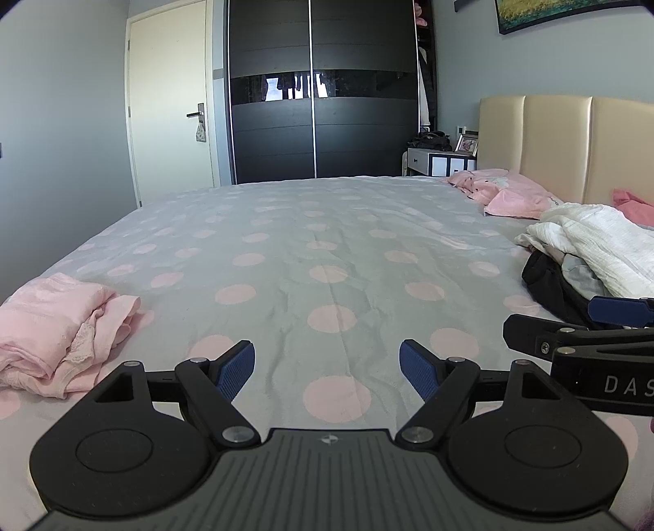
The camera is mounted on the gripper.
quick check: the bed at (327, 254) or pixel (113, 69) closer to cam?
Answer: The bed at (327, 254).
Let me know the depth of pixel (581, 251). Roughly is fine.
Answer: 48 cm.
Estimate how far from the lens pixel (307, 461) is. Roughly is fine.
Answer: 5 cm.
